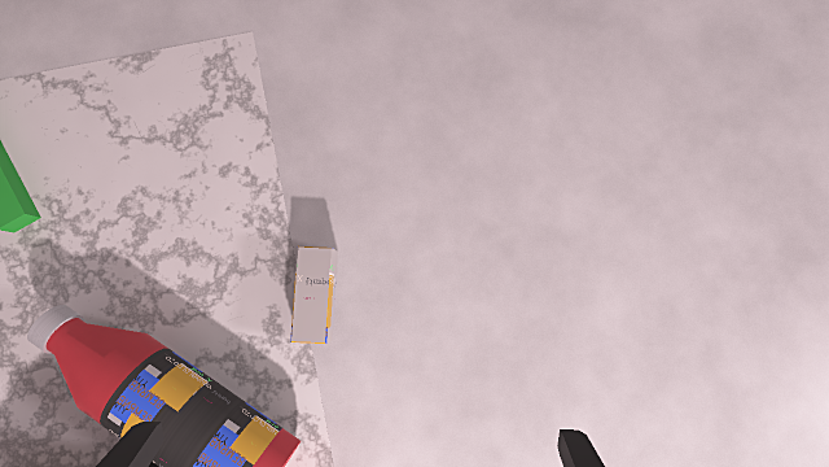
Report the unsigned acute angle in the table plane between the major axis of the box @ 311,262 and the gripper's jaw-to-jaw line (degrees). 89 degrees
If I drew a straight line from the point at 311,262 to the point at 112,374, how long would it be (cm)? 13.7 cm
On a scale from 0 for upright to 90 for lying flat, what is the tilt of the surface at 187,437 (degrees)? 83 degrees
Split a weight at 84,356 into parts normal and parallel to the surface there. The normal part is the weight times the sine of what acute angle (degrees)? 63 degrees
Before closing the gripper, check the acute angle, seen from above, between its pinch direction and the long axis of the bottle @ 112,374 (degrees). 32 degrees
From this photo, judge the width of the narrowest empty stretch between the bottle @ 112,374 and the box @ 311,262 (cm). 4.9 cm
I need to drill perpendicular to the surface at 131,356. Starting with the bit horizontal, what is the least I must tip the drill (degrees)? 45 degrees
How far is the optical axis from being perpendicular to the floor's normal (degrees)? 82 degrees
